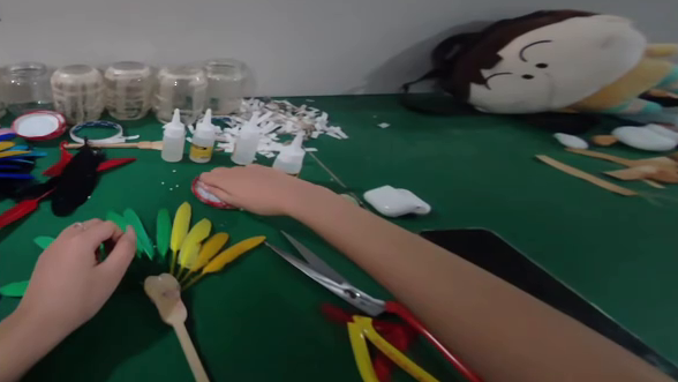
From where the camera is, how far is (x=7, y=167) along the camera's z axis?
34.3cm

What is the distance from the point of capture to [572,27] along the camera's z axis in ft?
2.384

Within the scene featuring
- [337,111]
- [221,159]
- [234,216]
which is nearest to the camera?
[234,216]

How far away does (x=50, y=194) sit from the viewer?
34.8 centimetres

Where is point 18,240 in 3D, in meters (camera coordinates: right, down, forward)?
(-0.281, 0.085, 0.291)

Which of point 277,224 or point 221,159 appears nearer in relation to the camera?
point 277,224

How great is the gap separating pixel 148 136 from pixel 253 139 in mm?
156

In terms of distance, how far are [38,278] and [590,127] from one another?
875mm

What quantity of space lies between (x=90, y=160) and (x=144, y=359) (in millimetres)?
289

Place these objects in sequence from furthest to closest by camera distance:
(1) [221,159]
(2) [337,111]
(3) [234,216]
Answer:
(2) [337,111]
(1) [221,159]
(3) [234,216]

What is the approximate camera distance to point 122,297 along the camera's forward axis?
0.297m

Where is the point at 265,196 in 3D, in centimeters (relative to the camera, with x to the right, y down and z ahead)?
(-6.0, 1.3, 39.7)

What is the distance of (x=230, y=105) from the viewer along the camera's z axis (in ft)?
2.059

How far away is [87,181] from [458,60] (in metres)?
0.684

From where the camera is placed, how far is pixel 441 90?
0.850 metres

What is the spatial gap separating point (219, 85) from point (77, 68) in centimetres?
24.9

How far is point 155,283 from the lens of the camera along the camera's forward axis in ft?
1.041

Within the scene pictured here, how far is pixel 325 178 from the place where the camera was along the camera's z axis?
0.550 meters

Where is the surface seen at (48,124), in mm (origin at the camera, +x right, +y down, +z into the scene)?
(-372, -106, 418)

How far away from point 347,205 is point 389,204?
135 millimetres

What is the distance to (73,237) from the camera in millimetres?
248

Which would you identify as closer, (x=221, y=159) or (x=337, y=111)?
(x=221, y=159)
